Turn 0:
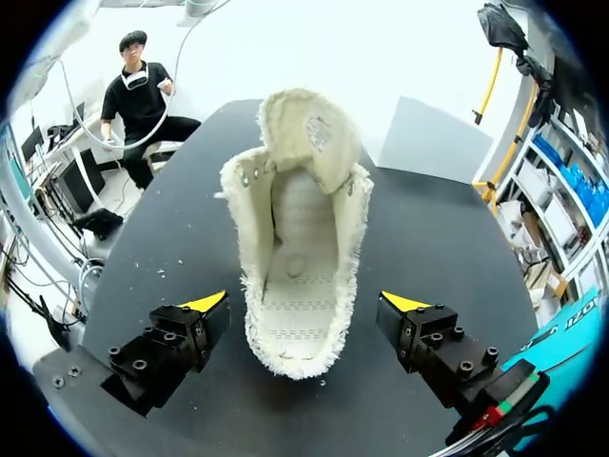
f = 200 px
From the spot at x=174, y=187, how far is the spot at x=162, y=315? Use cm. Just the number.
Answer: 24.8
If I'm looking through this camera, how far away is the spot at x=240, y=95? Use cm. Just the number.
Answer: 125.0
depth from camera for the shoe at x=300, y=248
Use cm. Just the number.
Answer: 20.0
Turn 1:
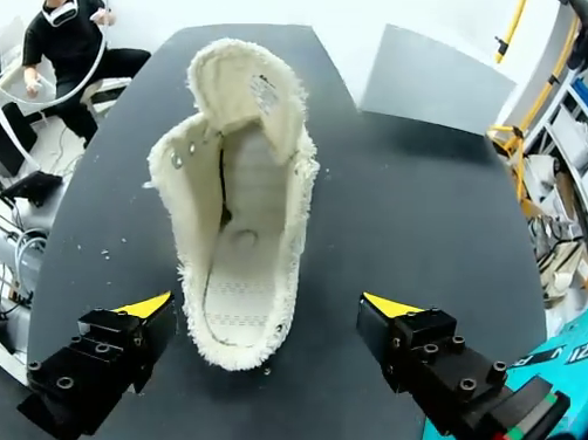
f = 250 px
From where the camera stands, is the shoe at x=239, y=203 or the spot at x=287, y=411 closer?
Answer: spot at x=287, y=411
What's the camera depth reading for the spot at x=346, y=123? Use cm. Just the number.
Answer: 30.3
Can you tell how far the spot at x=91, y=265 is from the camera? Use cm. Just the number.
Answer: 17.7
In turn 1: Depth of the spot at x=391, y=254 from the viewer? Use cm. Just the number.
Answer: 22.3
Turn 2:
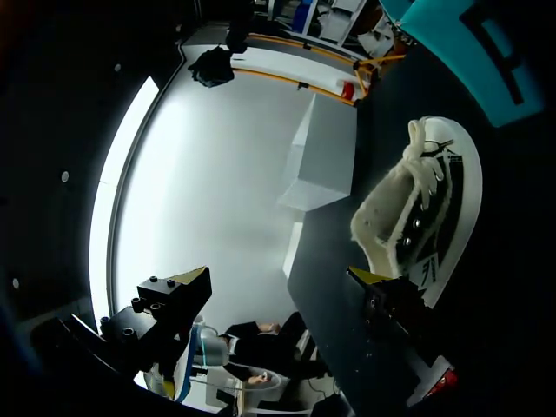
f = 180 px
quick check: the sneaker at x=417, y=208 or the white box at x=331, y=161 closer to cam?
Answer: sneaker
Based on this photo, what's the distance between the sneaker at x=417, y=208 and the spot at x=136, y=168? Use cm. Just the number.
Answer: 225.4
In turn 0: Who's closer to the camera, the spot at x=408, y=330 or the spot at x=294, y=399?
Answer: spot at x=408, y=330
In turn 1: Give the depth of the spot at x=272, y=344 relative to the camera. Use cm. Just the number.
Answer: 13.5
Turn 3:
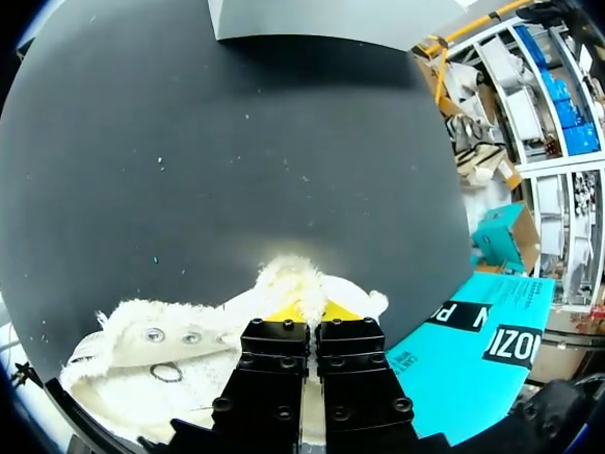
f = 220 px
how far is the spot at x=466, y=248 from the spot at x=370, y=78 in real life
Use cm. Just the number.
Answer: 27.9
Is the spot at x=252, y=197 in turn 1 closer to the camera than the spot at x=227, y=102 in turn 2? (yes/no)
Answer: yes
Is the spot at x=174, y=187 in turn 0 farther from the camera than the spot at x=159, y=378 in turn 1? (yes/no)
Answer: yes
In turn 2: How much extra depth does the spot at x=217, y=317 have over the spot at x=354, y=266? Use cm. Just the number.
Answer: 119.8
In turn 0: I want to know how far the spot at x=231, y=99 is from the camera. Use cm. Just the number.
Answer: 126.5
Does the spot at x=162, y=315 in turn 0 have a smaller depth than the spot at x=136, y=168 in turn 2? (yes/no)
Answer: yes
